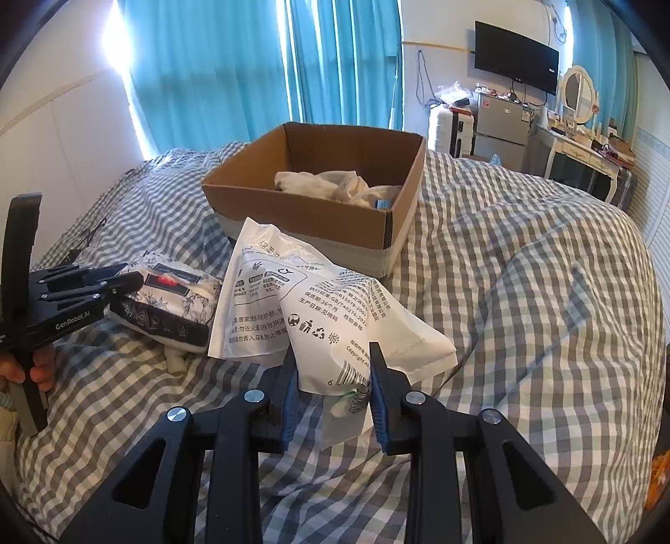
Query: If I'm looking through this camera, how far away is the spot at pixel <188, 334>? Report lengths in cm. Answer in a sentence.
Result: The spot at pixel <188, 334> lies at roughly 20.8 centimeters from the camera.
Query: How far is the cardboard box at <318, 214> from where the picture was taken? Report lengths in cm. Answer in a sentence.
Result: Measured from the camera, the cardboard box at <318, 214> is 22.0 centimeters away.
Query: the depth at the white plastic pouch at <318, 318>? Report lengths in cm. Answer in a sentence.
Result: Seen from the camera, the white plastic pouch at <318, 318> lies at a depth of 10.2 centimeters.
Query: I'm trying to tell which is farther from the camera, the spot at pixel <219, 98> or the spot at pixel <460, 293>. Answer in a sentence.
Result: Looking at the spot at pixel <219, 98> and the spot at pixel <460, 293>, the one further back is the spot at pixel <219, 98>.
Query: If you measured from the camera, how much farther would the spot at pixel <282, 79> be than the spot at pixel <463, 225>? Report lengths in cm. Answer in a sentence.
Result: Along the optical axis, the spot at pixel <282, 79> is offset behind the spot at pixel <463, 225> by 122.9 centimeters.
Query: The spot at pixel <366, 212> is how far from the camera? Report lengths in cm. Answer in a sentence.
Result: From where the picture was taken, the spot at pixel <366, 212> is about 19.9 centimeters away.
